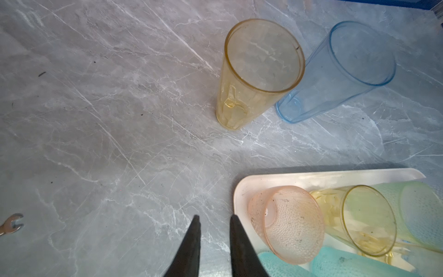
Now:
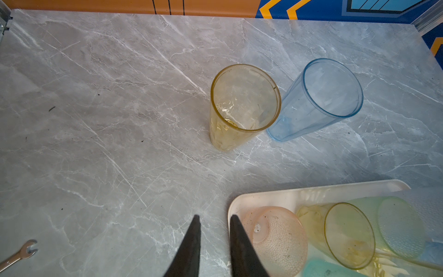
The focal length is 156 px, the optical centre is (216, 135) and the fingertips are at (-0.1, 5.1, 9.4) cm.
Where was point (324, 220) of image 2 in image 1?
[342, 202]
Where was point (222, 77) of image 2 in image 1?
[236, 34]
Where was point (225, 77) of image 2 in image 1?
[241, 34]
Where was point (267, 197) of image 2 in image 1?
[275, 179]
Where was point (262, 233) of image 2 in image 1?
[269, 217]
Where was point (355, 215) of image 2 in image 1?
[375, 199]
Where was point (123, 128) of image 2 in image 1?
[120, 100]
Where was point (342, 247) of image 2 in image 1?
[360, 232]
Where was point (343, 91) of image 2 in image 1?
[372, 59]
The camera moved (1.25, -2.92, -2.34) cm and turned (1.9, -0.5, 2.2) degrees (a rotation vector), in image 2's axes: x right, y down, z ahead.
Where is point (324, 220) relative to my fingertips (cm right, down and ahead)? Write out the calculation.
Match in image 1: (342, 202)
Lens distortion: small
With the camera's turn undone = (342, 202) rotated by (-1.9, 0.5, -2.2) degrees = (349, 204)
Disparity in x = 349 - 324 = 25 px
Pixels from centre = 349 - 216 = 133 px
Depth = (focal length · move right - pixels from centre · move ahead) / disparity = (156 · 1.25 - 133 · (-2.34)) / 25 = (195 - (-311.22)) / 25 = 506.22 / 25 = 20.2 cm
Right of the camera ≈ 14.1 cm
Down from the camera ≈ 10.3 cm
From the fingertips = (right, down, depth) - fingertips = (14.1, 10.3, 20.2) - (-0.1, 5.1, 9.4) = (14.2, 5.2, 10.8) cm
Would the fingertips close on that exact spot? no
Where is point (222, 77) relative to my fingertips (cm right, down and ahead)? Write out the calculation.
Match in image 1: (236, 34)
Lens distortion: small
With the camera's turn undone = (236, 34) rotated by (-1.9, 0.5, -2.2) degrees = (233, 40)
Disparity in y = 40 - 77 = -37 px
Pixels from centre = 40 - 135 = -95 px
Depth = (focal length · move down - pixels from centre · move ahead) / disparity = (156 · (-2.92) - (-95) · (-2.34)) / (-37) = (-455.52 - 222.3) / (-37) = -677.82 / (-37) = 18.3 cm
Right of the camera ≈ 0.7 cm
Down from the camera ≈ -6.3 cm
From the fingertips = (right, down, depth) - fingertips = (0.7, -6.3, 18.3) - (-0.1, 5.1, 9.4) = (0.8, -11.4, 8.9) cm
Would the fingertips close on that exact spot? no
